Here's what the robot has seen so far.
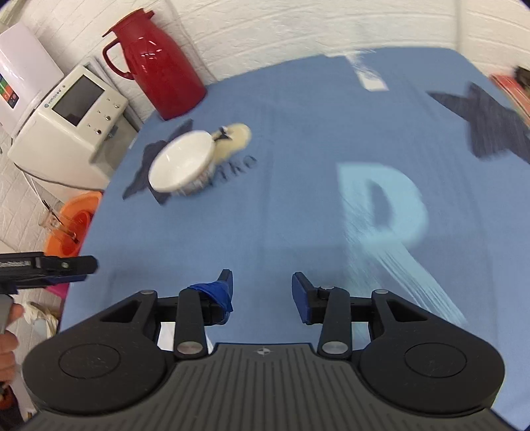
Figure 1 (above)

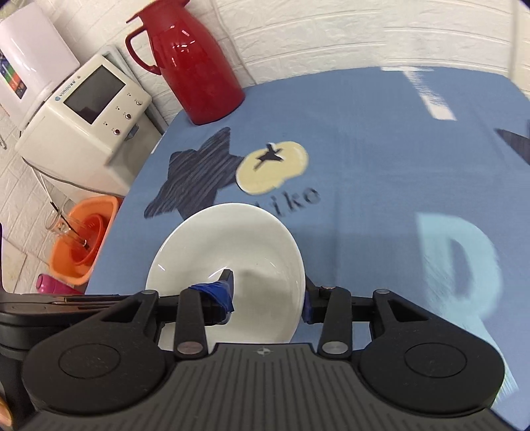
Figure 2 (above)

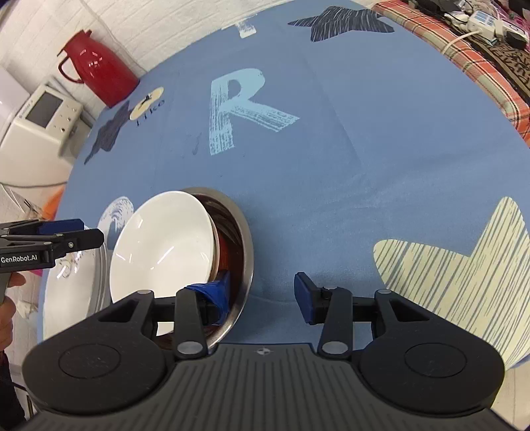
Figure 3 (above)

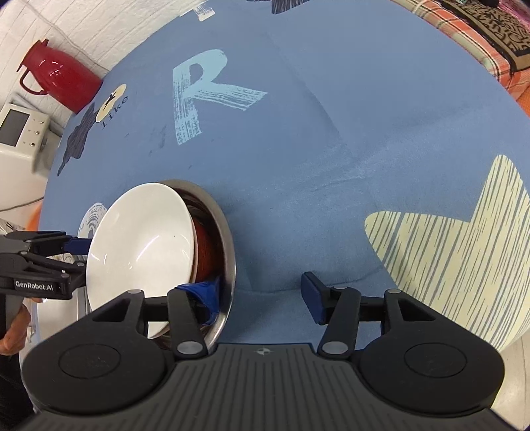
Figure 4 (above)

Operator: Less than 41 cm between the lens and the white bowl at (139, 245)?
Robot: yes
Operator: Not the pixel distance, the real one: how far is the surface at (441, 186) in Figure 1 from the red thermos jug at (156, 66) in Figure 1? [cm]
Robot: ~58.6 cm
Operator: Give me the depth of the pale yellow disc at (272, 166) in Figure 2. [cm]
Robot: I'd say 35.4 cm.
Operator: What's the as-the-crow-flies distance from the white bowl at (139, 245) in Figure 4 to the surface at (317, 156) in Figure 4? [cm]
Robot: It's about 16.0 cm.
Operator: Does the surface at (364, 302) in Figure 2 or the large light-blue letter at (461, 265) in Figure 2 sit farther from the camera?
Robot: The large light-blue letter at (461, 265) in Figure 2 is the more distant one.
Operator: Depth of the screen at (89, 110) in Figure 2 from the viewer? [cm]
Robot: Roughly 42.7 cm.
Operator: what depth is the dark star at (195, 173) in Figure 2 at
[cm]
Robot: About 41.1 cm from the camera.
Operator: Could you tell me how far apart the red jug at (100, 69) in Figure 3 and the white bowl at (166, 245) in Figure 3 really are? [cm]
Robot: That's roughly 70.7 cm.
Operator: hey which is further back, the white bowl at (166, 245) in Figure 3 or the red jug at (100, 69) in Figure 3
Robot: The red jug lies farther out.
